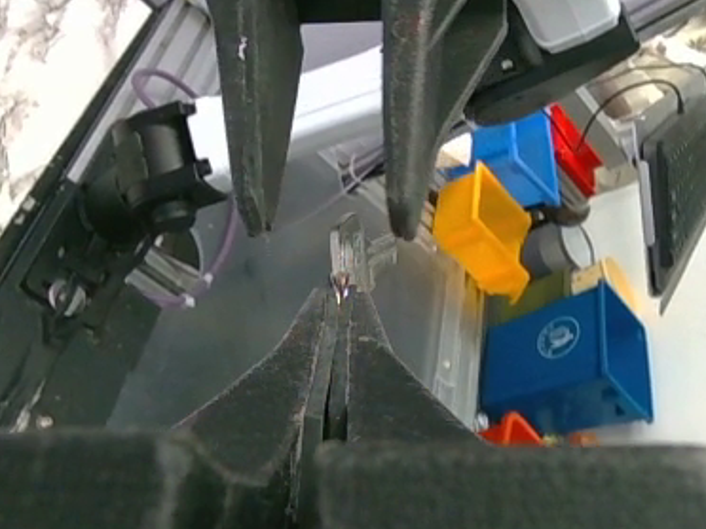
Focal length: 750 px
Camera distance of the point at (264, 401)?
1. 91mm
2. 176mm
1
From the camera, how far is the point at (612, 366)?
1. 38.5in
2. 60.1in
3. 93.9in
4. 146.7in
3
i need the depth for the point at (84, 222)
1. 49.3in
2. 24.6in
2
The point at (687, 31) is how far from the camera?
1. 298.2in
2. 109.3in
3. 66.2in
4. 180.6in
3
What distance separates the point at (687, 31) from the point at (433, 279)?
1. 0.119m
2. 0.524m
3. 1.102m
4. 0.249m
3
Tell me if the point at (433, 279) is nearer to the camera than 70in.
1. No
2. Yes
2
